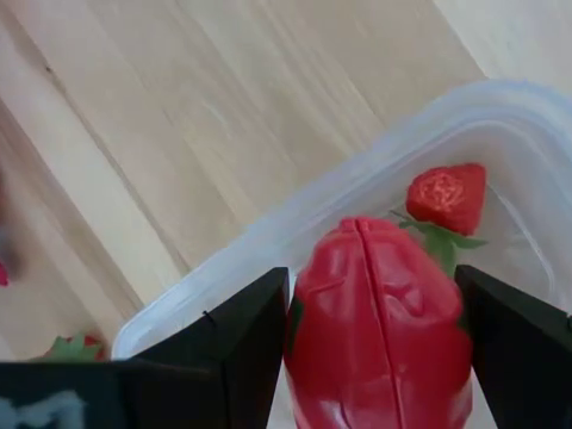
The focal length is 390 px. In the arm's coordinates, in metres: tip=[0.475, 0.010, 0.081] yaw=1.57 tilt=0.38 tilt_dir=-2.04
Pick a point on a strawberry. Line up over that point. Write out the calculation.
Strawberry: at (447, 190)
Spot straight below the gripper: (370, 281)
Offset right in the image ≈ 0.017 m
Offset up in the image ≈ 0.021 m
Image right, in the arm's axes = (cos(yaw), sin(yaw)) = (cos(1.57), sin(1.57)) = (0.001, 1.000)
Image up, in the arm's axes = (-sin(yaw), cos(yaw)) = (-1.000, 0.001)
Move = offset right * image right + offset up * image up = 0.017 * (0.001, 1.000) + 0.021 * (-1.000, 0.001) = (-0.021, 0.017) m
Target = tip + move = (0.475, 0.010) + (-0.021, 0.017) = (0.454, 0.027) m
Distance to move = sqrt((-0.021)^2 + 0.017^2) = 0.027 m
Lined up before the move (within 0.02 m)? 0.027 >= 0.02, so no
